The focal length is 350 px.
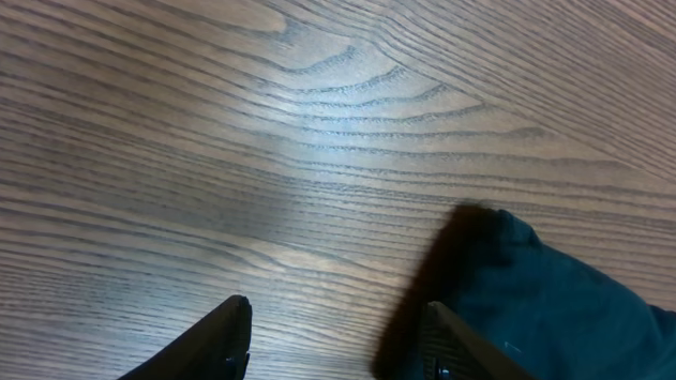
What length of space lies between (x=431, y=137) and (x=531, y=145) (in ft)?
0.260

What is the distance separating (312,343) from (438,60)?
19.6cm

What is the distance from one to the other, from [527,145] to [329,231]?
5.89 inches

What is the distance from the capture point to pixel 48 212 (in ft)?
0.566

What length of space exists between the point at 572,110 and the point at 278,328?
250 mm

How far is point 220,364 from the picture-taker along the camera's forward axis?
0.074 m

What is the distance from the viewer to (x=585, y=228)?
271 millimetres

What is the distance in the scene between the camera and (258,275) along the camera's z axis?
0.686ft

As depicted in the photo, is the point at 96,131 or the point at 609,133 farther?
the point at 609,133

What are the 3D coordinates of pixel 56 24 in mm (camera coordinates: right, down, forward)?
(-128, -75, 157)

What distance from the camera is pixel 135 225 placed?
18.5 cm

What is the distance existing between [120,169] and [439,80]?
0.185 meters

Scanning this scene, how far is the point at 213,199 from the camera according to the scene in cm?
19.2

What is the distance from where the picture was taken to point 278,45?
0.601ft

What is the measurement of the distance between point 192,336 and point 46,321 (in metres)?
0.176

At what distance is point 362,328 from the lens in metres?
0.237

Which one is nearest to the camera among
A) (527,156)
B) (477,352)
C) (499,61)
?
(477,352)

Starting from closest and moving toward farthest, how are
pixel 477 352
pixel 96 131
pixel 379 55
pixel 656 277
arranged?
pixel 477 352 < pixel 96 131 < pixel 379 55 < pixel 656 277

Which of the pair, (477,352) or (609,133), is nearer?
(477,352)

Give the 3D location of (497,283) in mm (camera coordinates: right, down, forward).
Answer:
(96, 56, 208)

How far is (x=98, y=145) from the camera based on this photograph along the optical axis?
0.563ft

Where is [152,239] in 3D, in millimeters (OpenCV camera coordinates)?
(-101, 27, 188)

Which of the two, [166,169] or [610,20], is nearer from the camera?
[166,169]
